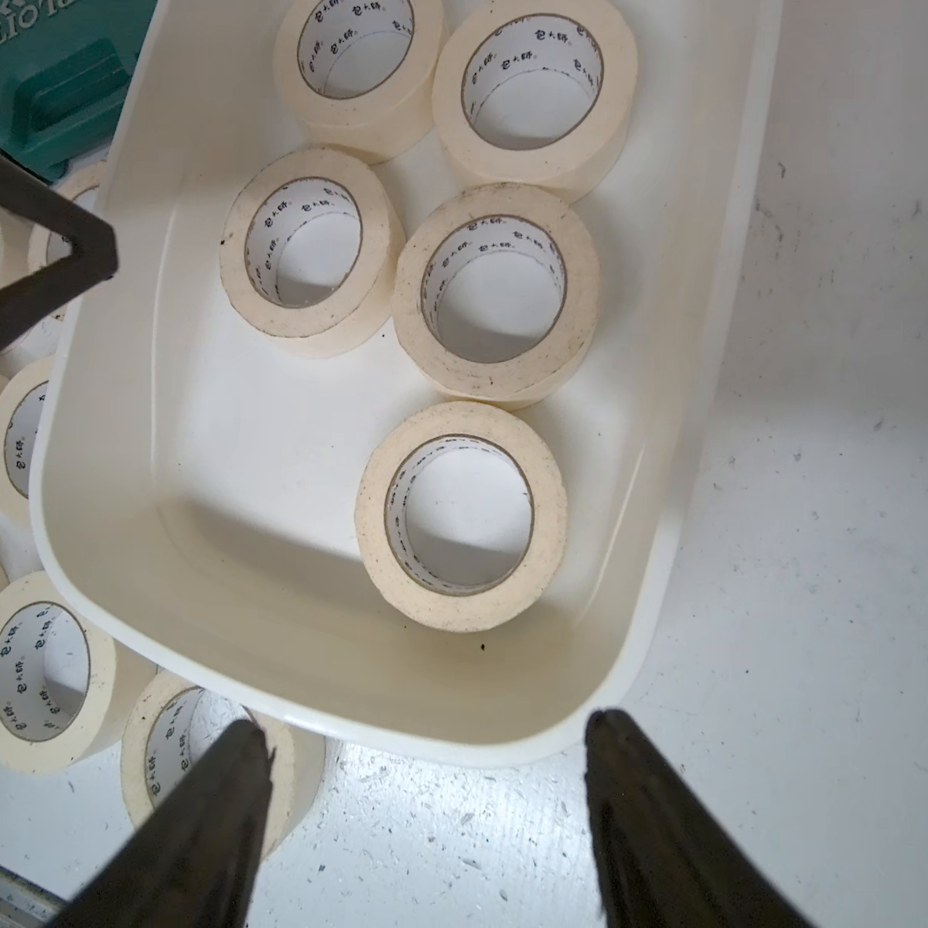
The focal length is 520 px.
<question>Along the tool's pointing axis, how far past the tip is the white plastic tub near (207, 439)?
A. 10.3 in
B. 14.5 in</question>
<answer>A</answer>
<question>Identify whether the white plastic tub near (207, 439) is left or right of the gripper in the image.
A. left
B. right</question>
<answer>A</answer>
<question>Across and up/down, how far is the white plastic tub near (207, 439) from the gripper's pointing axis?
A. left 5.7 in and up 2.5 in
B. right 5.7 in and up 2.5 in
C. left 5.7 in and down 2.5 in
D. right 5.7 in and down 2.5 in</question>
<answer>C</answer>
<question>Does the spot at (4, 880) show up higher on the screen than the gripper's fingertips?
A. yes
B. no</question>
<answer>B</answer>
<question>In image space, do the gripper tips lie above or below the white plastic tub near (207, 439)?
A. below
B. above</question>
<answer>A</answer>
